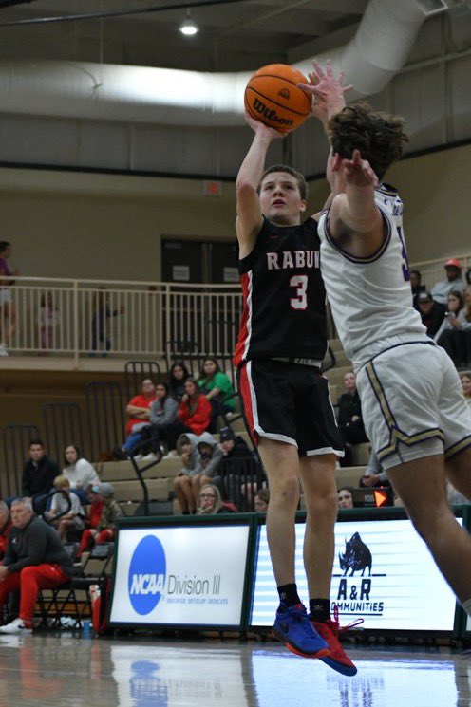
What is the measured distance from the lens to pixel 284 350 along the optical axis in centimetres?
557

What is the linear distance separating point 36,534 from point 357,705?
867cm

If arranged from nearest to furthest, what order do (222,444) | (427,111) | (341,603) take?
1. (341,603)
2. (222,444)
3. (427,111)

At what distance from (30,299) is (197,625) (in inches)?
472

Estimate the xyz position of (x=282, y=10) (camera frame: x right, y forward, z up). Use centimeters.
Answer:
(81, 2159, 591)

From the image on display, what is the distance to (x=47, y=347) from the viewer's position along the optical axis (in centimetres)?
2148

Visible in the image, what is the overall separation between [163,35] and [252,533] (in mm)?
15548

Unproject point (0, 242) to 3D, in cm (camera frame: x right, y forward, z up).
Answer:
(-408, 2173, 193)

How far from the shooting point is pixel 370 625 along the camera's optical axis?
8.91 metres

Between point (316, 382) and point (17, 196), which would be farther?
point (17, 196)

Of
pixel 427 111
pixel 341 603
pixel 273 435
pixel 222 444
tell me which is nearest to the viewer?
pixel 273 435

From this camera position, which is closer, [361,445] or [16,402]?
[361,445]

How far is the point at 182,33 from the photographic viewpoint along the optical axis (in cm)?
2309

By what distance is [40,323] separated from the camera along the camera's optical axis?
835 inches

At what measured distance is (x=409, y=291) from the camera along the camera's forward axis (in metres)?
4.73

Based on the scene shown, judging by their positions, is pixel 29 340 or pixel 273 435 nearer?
pixel 273 435

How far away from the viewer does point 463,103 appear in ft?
69.9

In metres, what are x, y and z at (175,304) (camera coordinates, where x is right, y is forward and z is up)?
(-1.04, 21.55, 0.85)

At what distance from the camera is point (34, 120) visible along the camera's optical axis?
23172 millimetres

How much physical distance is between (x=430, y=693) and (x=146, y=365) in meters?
17.1

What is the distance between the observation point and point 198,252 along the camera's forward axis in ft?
82.5

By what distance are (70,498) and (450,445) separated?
12.2 metres

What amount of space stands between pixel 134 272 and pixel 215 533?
48.5ft
